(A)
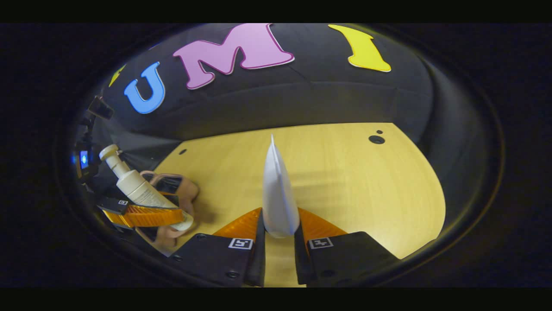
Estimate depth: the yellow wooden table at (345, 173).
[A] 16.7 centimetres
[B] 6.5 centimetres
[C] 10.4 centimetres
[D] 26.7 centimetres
[D]
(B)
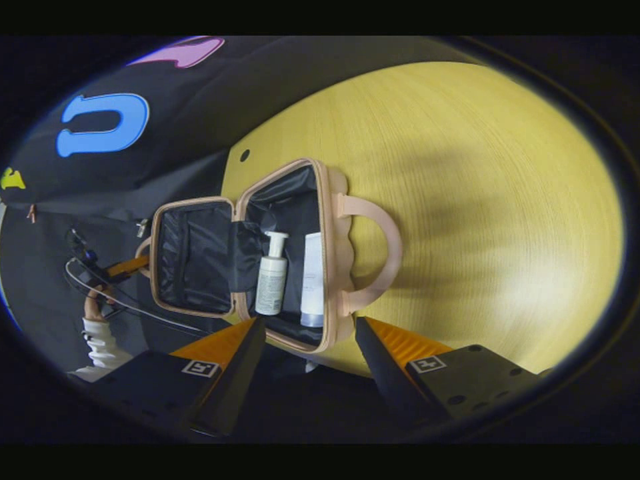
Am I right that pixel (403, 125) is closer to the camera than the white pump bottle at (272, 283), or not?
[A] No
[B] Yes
[B]
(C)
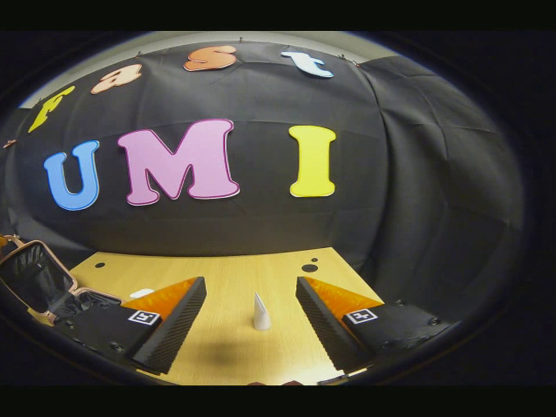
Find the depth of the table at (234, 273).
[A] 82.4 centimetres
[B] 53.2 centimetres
[B]
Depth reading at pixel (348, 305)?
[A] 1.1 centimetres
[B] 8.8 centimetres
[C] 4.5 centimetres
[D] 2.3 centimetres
[B]
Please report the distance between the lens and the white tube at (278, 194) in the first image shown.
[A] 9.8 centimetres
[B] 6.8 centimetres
[A]
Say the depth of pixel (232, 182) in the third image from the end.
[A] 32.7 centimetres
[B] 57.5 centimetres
[A]
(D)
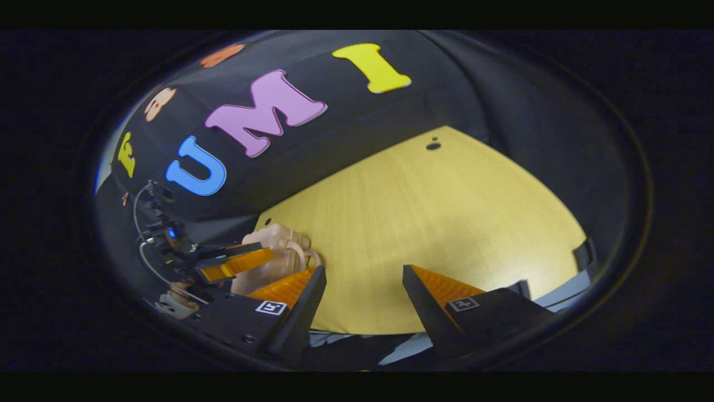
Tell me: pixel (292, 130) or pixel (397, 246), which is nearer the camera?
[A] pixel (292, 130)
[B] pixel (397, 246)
[B]
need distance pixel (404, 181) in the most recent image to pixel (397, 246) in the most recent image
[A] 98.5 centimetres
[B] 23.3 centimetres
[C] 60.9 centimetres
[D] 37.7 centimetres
[B]
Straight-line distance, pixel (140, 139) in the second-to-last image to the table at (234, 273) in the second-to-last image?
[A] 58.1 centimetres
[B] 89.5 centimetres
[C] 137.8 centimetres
[A]
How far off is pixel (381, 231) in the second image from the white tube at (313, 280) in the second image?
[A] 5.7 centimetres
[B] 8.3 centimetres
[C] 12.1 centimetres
[C]
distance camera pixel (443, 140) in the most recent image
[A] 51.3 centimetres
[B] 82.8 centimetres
[A]
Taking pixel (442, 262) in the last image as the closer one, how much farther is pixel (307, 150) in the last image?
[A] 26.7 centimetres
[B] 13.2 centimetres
[A]
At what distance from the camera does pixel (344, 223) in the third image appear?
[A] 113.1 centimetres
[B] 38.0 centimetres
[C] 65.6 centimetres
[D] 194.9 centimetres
[C]
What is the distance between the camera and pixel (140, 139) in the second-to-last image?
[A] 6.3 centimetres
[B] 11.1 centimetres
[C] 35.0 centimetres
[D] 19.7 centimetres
[C]
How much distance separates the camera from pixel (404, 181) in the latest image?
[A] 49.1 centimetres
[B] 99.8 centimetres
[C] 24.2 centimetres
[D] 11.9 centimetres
[A]
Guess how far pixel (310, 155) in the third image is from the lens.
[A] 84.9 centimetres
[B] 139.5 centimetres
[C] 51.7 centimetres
[C]
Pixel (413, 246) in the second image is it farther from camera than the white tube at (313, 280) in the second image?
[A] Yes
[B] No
[B]
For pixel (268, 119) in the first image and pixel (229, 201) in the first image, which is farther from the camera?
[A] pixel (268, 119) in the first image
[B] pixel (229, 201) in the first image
[A]
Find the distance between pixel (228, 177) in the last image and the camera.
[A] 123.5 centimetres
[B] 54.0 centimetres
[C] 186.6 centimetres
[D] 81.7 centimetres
[B]
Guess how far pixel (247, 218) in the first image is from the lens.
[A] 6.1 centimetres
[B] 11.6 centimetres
[B]
